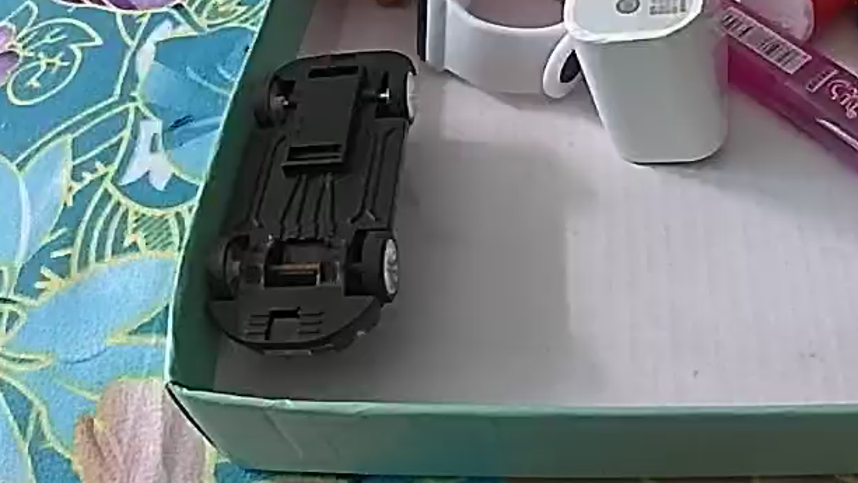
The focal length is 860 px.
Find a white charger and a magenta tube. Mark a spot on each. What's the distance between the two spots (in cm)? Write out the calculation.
White charger: pixel (652, 28), depth: about 15.3 cm
Magenta tube: pixel (841, 94), depth: about 18.5 cm
Offset in the image plane: about 5.0 cm
Depth offset = 18.5 - 15.3 = 3.2 cm
Distance = sqrt(offset in the image plane^2 + depth offset^2) = sqrt(5.0^2 + 3.2^2) = 5.9 cm
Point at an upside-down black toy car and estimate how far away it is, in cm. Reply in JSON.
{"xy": [319, 199], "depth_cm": 16.2}
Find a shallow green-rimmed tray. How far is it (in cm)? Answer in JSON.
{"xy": [813, 437], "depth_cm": 13.4}
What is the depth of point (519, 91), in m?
0.200
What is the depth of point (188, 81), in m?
0.218
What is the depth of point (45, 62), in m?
0.231
